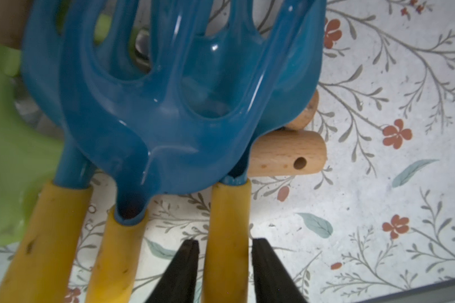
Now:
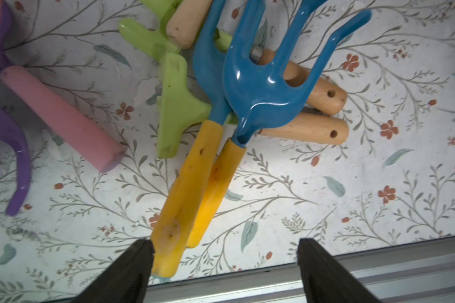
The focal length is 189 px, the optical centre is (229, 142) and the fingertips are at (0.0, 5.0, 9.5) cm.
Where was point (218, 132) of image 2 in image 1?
[72, 205]
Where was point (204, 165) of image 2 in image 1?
[32, 272]
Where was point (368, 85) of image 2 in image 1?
[360, 67]
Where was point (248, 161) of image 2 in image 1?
[181, 206]
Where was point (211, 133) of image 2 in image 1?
[51, 210]
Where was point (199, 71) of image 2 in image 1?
[38, 88]
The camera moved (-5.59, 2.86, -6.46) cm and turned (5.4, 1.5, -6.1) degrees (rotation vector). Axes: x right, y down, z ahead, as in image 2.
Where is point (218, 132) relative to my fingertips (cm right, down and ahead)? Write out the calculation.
Match in image 1: (72, 205)
Lens distortion: small
Without the rotation = (72, 205) rotated by (-5.4, -1.5, 6.1) degrees = (51, 209)
Shift in x = 51 - 218 = -167 px
Pixels from centre = 51 - 229 = -178 px
Depth = (focal length * move right - pixels from centre * move ahead) / shift = (189 * (-5.59) - (-178) * (-6.46)) / (-167) = (-1056.51 - 1149.88) / (-167) = -2206.39 / (-167) = 13.2 cm
Right of the camera = (x - centre x) * depth / focal length = (218 - 229) * 13.2 / 189 = -0.8 cm
Down from the camera = (y - centre y) * depth / focal length = (132 - 142) * 13.2 / 189 = -0.7 cm
From the fingertips = (right, down, depth) - fingertips = (-0.8, -0.7, 13.2) - (0.0, 5.0, 9.5) = (-0.8, -5.7, 3.7) cm
Between the fingers? no
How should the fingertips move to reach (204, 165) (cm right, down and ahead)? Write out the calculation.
Match in image 1: (32, 272)
Lens distortion: small
Without the rotation = (32, 272) rotated by (-5.4, -1.5, 6.1) degrees = (-8, 280)
Shift in x = -8 - 204 = -212 px
Pixels from centre = -8 - 229 = -237 px
Depth = (focal length * move right - pixels from centre * move ahead) / shift = (189 * (-5.59) - (-237) * (-6.46)) / (-212) = (-1056.51 - 1531.02) / (-212) = -2587.53 / (-212) = 12.2 cm
Right of the camera = (x - centre x) * depth / focal length = (204 - 229) * 12.2 / 189 = -1.6 cm
Down from the camera = (y - centre y) * depth / focal length = (165 - 142) * 12.2 / 189 = 1.5 cm
From the fingertips = (right, down, depth) - fingertips = (-1.6, 1.5, 12.2) - (0.0, 5.0, 9.5) = (-1.6, -3.5, 2.7) cm
Between the fingers? no
